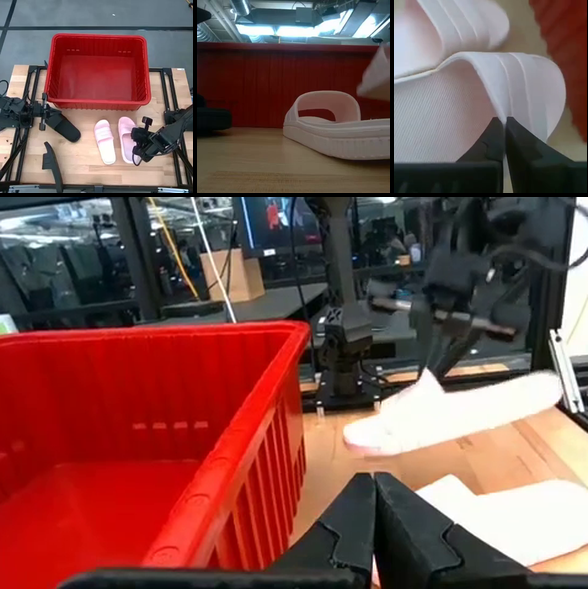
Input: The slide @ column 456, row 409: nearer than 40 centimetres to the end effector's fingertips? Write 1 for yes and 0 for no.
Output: 1
